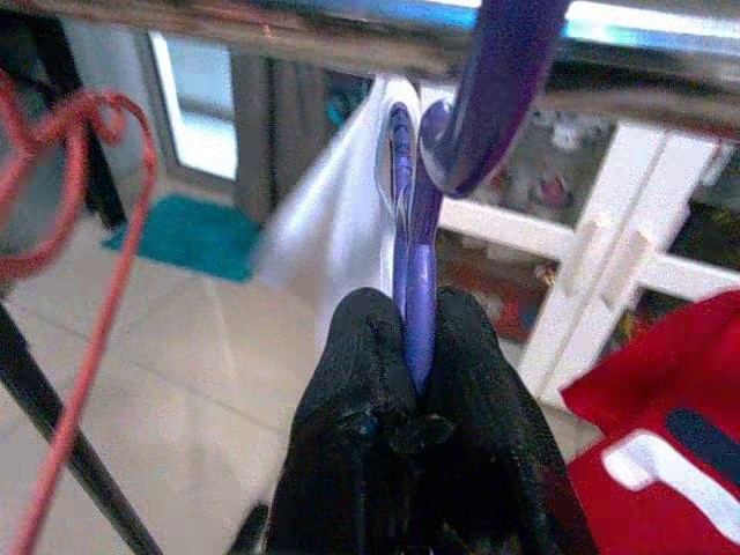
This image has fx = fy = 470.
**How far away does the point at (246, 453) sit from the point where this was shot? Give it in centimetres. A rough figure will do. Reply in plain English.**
Seen from the camera, the point at (246, 453) lies at a depth of 96 centimetres.

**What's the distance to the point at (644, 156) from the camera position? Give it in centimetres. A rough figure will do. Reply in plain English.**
The camera is separated from the point at (644, 156) by 62 centimetres.

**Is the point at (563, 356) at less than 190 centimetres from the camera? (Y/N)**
Y

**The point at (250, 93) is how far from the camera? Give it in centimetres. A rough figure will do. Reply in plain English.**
The depth of the point at (250, 93) is 112 centimetres.

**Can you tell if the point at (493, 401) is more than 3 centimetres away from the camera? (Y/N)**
Y

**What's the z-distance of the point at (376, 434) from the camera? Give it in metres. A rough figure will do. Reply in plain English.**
The camera is separated from the point at (376, 434) by 0.06 metres.

